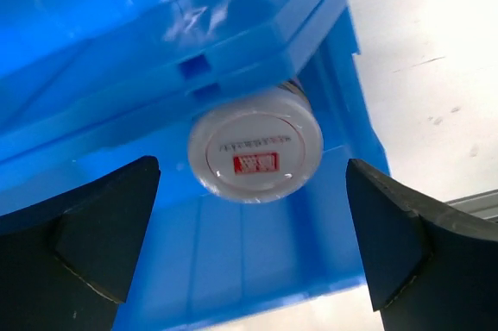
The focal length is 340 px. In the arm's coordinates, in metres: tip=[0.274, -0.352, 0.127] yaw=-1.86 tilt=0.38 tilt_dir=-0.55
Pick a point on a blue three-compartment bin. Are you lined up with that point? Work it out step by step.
Blue three-compartment bin: pixel (135, 24)
Where the gripper would land: (249, 159)
Error right in the image ≈ -0.060 m
Error up in the image ≈ 0.044 m
Image right, in the arm's axes = (cos(yaw), sin(yaw)) = (cos(-1.86), sin(-1.86)) = (-0.285, -0.958)
Image up, in the arm's axes = (-sin(yaw), cos(yaw)) = (0.958, -0.285)
Move = error right × image right + error up × image up = -0.060 × (-0.285, -0.958) + 0.044 × (0.958, -0.285) = (0.059, 0.045) m
New position = tip + move = (0.274, -0.352) + (0.059, 0.045) = (0.333, -0.307) m
Distance to move = √(0.059² + 0.045²) = 0.074 m
Lined up (within 0.02 m)? 0.074 ≥ 0.02, so no
